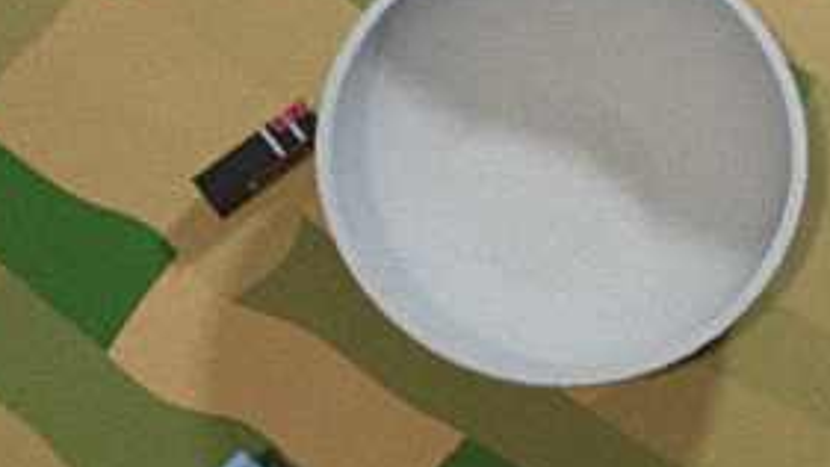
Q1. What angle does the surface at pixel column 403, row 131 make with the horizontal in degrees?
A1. 38

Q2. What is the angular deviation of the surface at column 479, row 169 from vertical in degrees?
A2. 90

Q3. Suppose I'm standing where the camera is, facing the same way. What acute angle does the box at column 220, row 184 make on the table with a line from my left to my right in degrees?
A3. 38

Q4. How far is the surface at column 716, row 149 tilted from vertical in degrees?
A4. 52

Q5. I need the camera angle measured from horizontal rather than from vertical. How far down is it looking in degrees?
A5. 73

